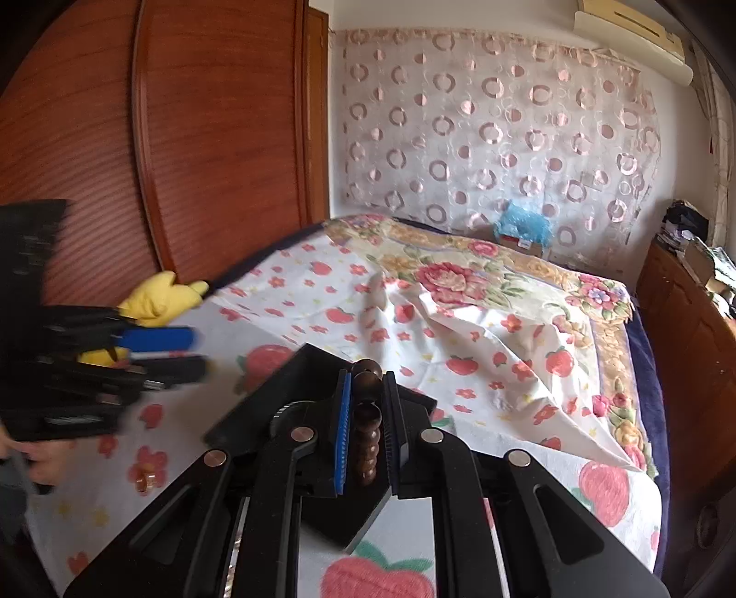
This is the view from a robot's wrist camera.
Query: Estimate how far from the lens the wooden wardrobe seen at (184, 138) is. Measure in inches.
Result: 24.0 inches from the camera.
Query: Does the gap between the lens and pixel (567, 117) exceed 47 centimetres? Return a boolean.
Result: true
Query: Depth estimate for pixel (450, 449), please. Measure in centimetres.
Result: 7.2 centimetres.
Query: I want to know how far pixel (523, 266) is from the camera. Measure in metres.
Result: Approximately 1.044 metres.
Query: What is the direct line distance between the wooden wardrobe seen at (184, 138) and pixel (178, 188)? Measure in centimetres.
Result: Roughly 16.3 centimetres.
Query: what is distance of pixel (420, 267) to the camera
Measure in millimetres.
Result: Estimated at 1057 millimetres.
